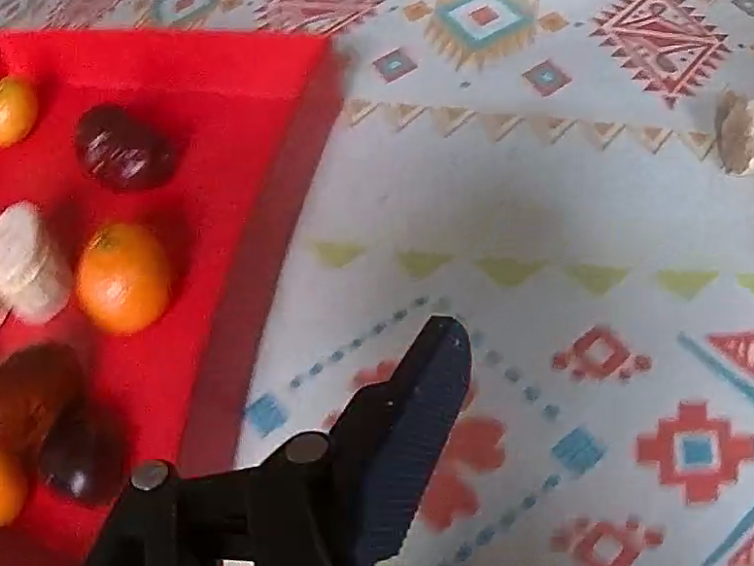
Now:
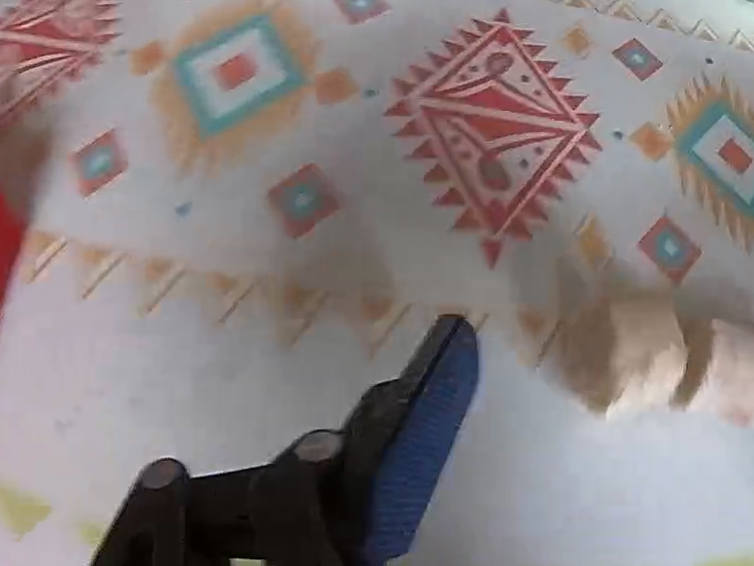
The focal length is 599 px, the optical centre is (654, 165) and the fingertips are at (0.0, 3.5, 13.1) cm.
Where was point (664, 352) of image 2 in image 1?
out of view
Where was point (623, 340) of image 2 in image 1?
out of view
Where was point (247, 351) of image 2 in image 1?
[520, 151]
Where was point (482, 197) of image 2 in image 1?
[660, 75]
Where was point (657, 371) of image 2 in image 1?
out of view
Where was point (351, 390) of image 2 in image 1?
[588, 168]
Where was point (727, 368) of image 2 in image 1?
out of view
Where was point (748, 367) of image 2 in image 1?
out of view
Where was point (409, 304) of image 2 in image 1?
[624, 126]
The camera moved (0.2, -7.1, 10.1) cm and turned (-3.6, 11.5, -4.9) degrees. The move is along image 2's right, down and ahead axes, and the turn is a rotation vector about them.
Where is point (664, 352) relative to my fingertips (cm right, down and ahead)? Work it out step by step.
Same point in image 1: out of view, so can't triangulate
Depth by eye ≈ 13.8 cm
Right of the camera ≈ 0.2 cm
Down from the camera ≈ 4.5 cm
From the fingertips = (right, down, depth) − fingertips = (0.2, 4.5, 13.8) − (0.0, 3.5, 13.1) = (0.2, 1.0, 0.7) cm
Between the fingers? maybe
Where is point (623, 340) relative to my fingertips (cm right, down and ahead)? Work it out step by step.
Same point in image 1: out of view, so can't triangulate
Depth by eye ≈ 13.4 cm
Right of the camera ≈ -0.7 cm
Down from the camera ≈ 4.1 cm
From the fingertips = (right, down, depth) − fingertips = (-0.7, 4.1, 13.4) − (0.0, 3.5, 13.1) = (-0.7, 0.6, 0.3) cm
Between the fingers? yes
